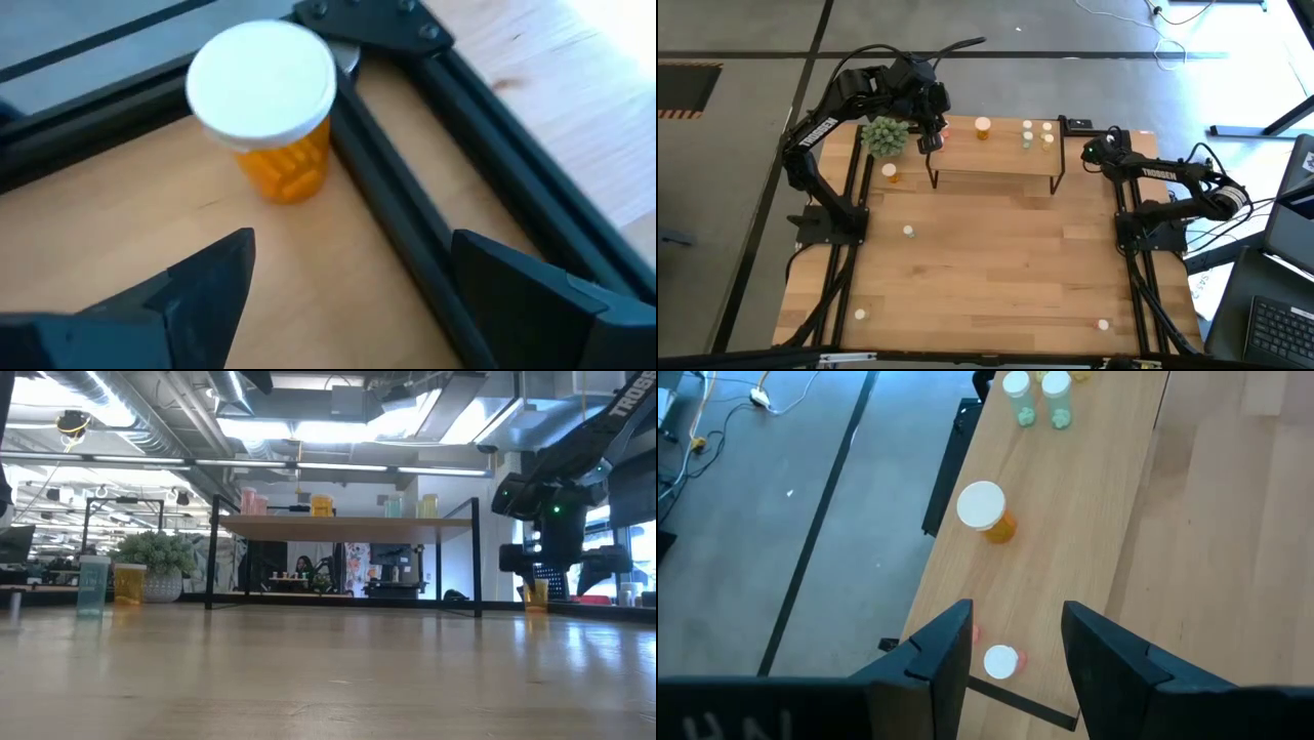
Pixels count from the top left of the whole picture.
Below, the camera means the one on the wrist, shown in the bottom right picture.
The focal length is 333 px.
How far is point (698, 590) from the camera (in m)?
1.725
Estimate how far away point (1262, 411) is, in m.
0.457
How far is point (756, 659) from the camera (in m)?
1.498
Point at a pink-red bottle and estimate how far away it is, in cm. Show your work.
Position in the image: (1002, 664)
Opposite edges: (995, 679), (1010, 647)
Span in pixels = √((1010 − 995)² + (679 − 647)²) = 35 px
True span ≈ 2.9 cm
Distance from the camera = focal length × true span ÷ span in pixels = 333 × 2.9 ÷ 35 = 27.6 cm
